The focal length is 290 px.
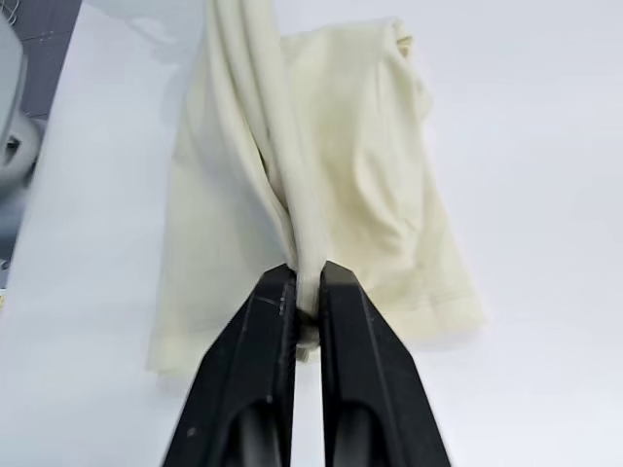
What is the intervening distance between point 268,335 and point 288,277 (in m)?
0.02

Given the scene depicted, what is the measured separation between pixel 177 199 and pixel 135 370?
0.11m

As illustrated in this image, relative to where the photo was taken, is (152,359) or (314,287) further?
(152,359)

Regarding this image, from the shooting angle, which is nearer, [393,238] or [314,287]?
[314,287]

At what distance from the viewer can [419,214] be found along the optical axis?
0.18 metres

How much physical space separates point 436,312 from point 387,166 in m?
0.09

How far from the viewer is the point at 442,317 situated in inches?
6.72

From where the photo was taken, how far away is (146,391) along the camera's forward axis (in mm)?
166

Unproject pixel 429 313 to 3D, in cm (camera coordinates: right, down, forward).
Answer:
(6.9, 3.7, 17.2)

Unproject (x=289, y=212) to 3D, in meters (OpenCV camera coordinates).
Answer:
(-0.006, -0.012, 0.092)

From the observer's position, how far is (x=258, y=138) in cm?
10.3

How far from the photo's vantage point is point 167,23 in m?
0.26

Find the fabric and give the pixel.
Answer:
[321, 175]

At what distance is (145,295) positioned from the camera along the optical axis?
18.6cm

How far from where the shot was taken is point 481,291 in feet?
0.58

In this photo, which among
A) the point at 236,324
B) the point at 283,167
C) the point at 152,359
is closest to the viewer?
the point at 236,324

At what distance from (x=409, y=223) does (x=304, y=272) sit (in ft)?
0.39

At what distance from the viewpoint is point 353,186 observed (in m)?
0.19
